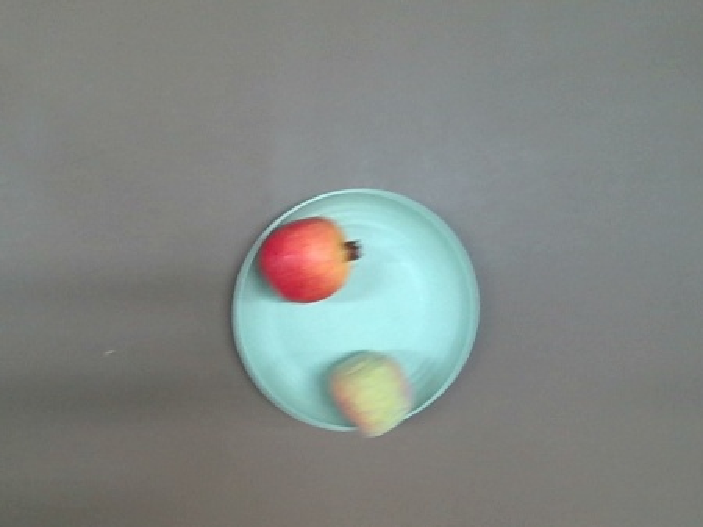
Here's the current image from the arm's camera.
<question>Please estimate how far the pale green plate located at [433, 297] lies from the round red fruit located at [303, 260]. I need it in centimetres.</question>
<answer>14.0 centimetres</answer>
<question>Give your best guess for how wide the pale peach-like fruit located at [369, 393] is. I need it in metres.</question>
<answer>0.067 metres</answer>
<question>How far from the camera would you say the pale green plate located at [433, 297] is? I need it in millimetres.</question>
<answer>581 millimetres</answer>
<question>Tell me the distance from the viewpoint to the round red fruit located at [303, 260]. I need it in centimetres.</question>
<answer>52.2 centimetres</answer>
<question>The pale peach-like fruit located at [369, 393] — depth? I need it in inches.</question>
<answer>21.2 inches</answer>
